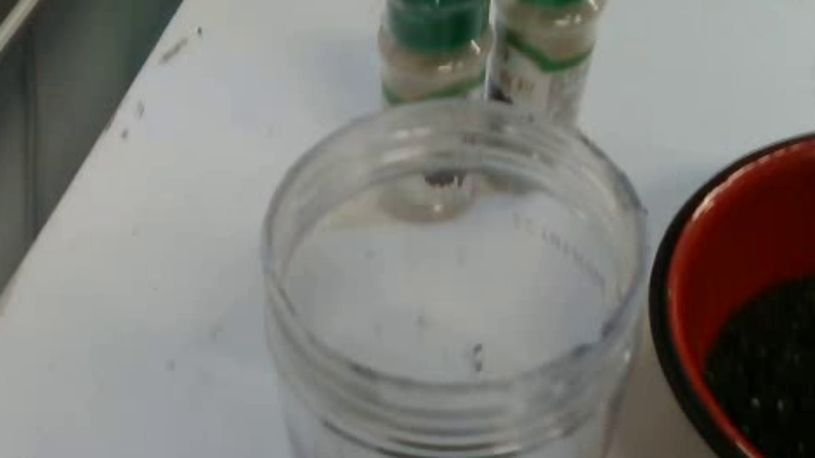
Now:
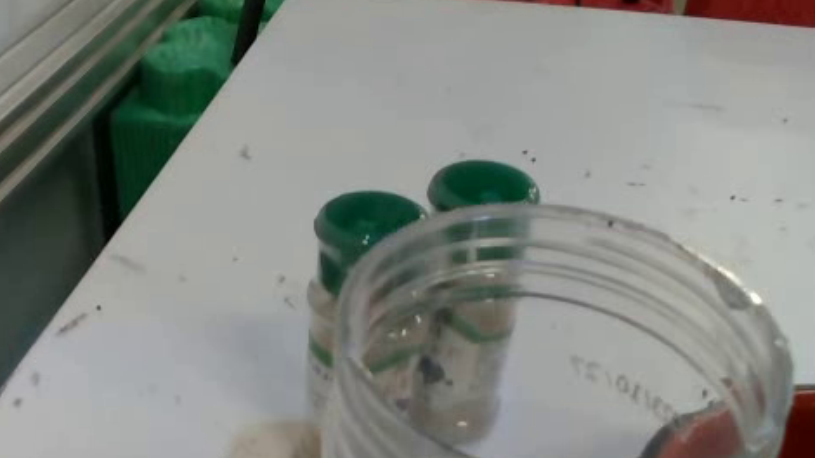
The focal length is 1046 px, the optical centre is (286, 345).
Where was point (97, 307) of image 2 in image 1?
[198, 31]
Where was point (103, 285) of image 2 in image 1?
[202, 8]
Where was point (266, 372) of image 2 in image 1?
[355, 101]
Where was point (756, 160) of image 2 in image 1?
out of view
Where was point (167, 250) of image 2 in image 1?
out of view
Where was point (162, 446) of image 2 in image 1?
[253, 179]
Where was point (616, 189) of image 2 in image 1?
out of view
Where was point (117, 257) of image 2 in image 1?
out of view
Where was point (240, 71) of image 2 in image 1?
out of view
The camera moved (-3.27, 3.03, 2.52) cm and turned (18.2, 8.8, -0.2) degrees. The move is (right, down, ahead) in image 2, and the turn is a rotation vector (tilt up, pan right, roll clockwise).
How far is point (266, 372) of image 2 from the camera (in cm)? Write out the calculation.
Same point in image 1: (355, 101)
Lens distortion: small
Without the rotation = (355, 101) rotated by (-18.2, -8.8, 0.2) degrees = (193, 438)
Disparity in x = 193 - 266 = -73 px
Pixels from centre = 193 - 286 = -93 px
Depth = (focal length · move right - pixels from centre · move ahead) / disparity = (1046 · (-3.27) - (-93) · 2.52) / (-73) = (-3420.42 - (-234.36)) / (-73) = -3186.06 / (-73) = 43.6 cm
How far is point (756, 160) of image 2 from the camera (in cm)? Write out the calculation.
Same point in image 1: out of view, so can't triangulate
Depth by eye ≈ 59.3 cm
